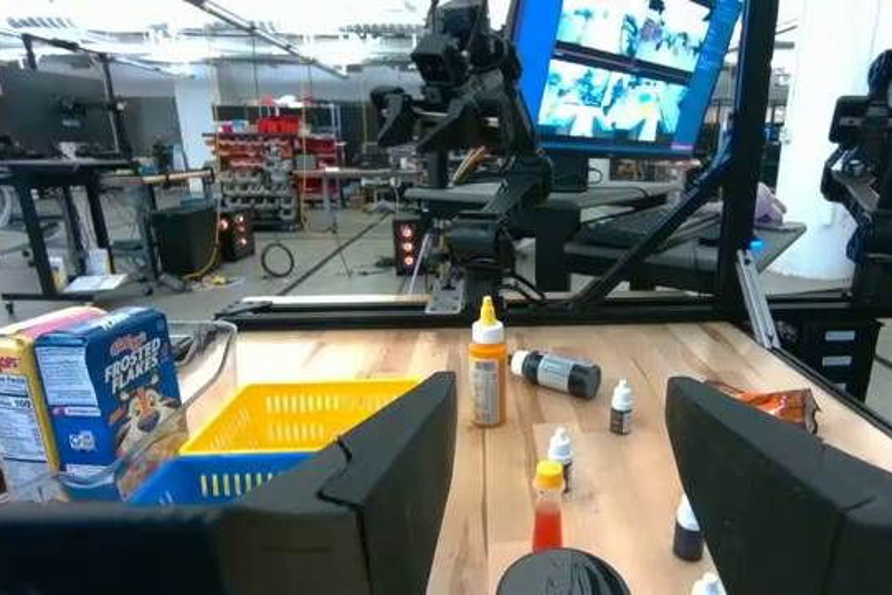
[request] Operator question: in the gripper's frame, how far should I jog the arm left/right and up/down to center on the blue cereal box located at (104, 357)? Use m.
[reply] left by 0.217 meters, down by 0.062 meters
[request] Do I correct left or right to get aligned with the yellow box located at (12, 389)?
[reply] left
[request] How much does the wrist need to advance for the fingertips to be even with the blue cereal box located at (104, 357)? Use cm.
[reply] 14.3 centimeters
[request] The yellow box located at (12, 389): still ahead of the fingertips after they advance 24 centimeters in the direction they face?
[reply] no
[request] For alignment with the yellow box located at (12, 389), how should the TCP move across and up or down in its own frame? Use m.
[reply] left by 0.257 meters, down by 0.073 meters
